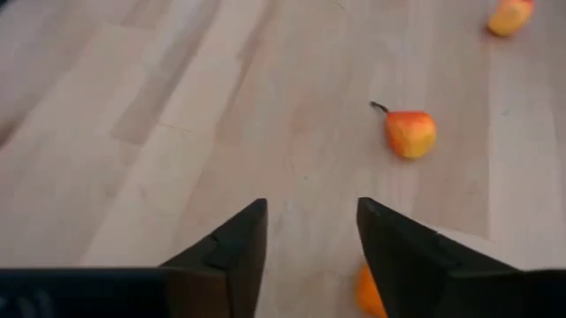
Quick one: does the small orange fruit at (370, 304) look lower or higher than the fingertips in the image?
Lower.
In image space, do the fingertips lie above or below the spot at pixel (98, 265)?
Above.
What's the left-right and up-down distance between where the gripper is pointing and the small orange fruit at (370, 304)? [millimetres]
33 mm right and 64 mm down.
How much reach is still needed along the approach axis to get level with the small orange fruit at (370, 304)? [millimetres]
14 mm.
